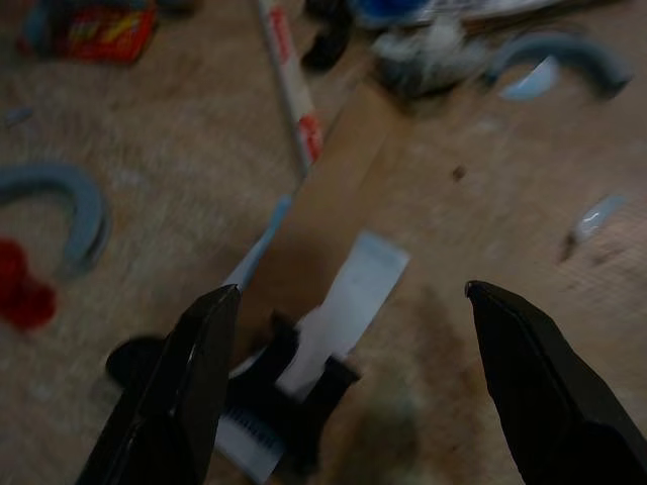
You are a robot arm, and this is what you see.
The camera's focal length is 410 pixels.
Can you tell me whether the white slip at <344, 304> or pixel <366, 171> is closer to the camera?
white slip at <344, 304>
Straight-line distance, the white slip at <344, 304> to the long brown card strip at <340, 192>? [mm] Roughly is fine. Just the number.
43
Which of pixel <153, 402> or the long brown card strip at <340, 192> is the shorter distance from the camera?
pixel <153, 402>
